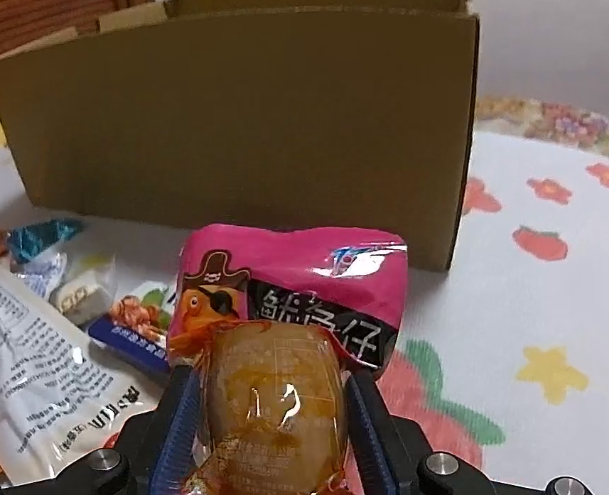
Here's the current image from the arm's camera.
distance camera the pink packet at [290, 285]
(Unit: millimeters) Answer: About 121 millimeters
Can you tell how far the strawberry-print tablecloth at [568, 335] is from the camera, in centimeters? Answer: About 17.0 centimeters
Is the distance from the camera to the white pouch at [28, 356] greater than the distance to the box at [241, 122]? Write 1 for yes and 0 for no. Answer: 0
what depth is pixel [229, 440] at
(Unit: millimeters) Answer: About 89 millimeters
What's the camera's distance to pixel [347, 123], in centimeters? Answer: About 17.9 centimeters
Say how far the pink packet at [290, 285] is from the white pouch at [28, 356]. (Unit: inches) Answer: About 4.2 inches
